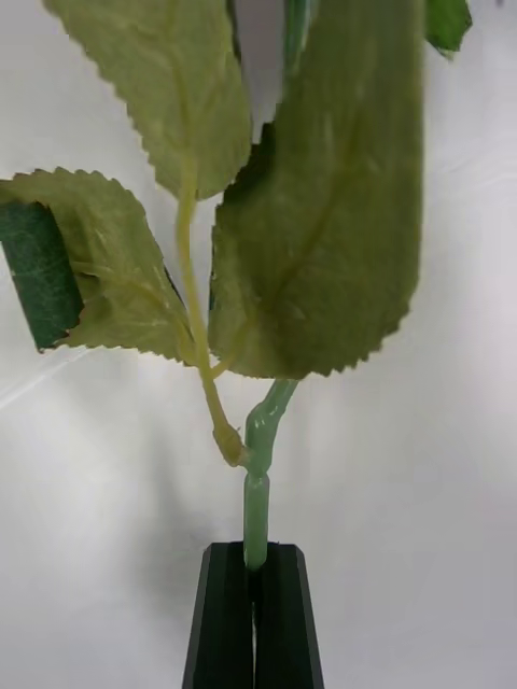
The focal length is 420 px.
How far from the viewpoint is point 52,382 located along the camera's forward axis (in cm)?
11.9

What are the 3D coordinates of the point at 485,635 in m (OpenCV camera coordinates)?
(0.089, 0.113, 0.162)

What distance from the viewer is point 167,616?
13.9 centimetres

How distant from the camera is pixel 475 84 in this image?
12.1cm

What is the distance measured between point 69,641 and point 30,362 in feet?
0.30

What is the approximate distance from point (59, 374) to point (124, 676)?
106 millimetres

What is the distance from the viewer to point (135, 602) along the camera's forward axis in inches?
5.34

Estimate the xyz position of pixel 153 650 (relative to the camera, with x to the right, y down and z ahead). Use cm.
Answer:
(-3.4, 10.3, 14.0)

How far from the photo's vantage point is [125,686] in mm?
140

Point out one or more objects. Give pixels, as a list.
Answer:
- stem [256,518]

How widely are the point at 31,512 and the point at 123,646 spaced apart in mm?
56

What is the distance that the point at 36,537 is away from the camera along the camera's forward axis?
4.97 inches

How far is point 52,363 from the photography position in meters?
0.12

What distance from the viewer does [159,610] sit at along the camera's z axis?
138 millimetres

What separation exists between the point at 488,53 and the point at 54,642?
0.730ft
